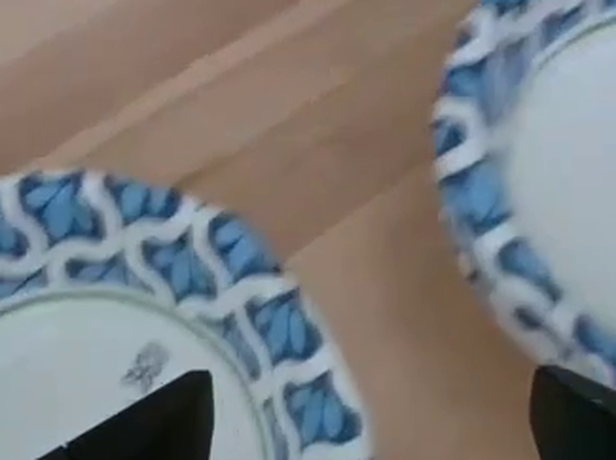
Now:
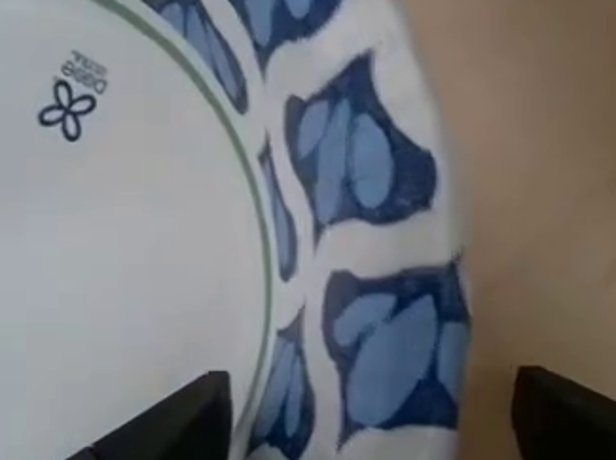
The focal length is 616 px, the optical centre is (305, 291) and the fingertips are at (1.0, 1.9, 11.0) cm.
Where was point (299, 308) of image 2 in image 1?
out of view
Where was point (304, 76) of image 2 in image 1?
[298, 375]
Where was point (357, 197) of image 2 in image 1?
[325, 432]
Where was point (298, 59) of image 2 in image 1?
[295, 367]
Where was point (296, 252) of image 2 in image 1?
[288, 457]
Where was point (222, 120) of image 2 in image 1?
[241, 383]
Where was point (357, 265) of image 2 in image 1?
out of view
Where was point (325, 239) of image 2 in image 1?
[307, 450]
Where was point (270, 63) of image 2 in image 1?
[278, 365]
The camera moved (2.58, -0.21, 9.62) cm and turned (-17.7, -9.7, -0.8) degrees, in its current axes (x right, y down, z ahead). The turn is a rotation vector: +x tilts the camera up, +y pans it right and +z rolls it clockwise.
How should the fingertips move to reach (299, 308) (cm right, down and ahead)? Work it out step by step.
Same point in image 1: out of view, so can't triangulate
Depth ~ 10.5 cm
Right of the camera = (x - centre x) * depth / focal length = (299 - 305) * 10.5 / 616 = -0.1 cm
Down from the camera = (y - centre y) * depth / focal length = (308 - 291) * 10.5 / 616 = 0.3 cm
From the fingertips = (right, down, depth) - fingertips = (-0.1, 0.3, 10.5) - (1.0, 1.9, 11.0) = (-1.1, -1.6, -0.5) cm
Would closing now pinch that exact spot? maybe
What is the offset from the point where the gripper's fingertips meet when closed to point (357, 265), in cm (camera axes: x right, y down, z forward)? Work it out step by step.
Same point in image 1: out of view, so can't triangulate
Depth ~ 9.4 cm
Right of the camera = (x - centre x) * depth / focal length = (357 - 305) * 9.4 / 616 = 0.8 cm
Down from the camera = (y - centre y) * depth / focal length = (265 - 291) * 9.4 / 616 = -0.4 cm
From the fingertips = (right, down, depth) - fingertips = (0.8, -0.4, 9.4) - (1.0, 1.9, 11.0) = (-0.2, -2.3, -1.6) cm
Would closing now pinch that exact spot? no
